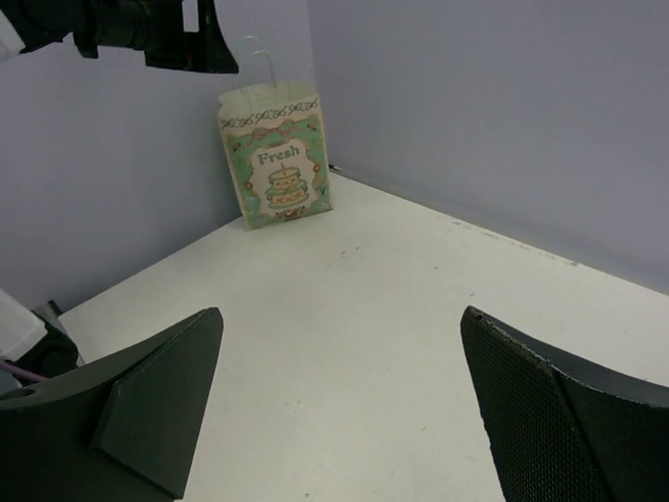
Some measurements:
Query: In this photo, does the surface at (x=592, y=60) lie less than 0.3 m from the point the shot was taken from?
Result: no
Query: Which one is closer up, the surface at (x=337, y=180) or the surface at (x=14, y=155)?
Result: the surface at (x=14, y=155)
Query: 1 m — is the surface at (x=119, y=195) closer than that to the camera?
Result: yes
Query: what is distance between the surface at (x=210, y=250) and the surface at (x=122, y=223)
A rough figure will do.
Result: 0.18 m
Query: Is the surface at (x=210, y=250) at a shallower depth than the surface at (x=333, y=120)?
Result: yes
